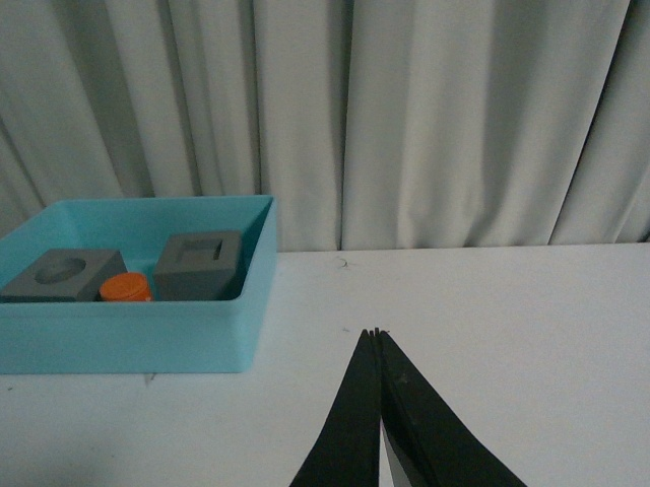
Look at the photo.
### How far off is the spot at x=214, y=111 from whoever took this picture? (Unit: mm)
500

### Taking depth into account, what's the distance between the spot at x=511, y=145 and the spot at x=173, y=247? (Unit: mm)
457

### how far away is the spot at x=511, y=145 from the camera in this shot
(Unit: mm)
537

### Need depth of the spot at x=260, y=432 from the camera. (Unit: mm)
370

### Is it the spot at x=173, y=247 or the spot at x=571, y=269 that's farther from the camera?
spot at x=571, y=269

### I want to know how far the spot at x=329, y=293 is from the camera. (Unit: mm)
547

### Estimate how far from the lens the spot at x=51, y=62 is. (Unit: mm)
482

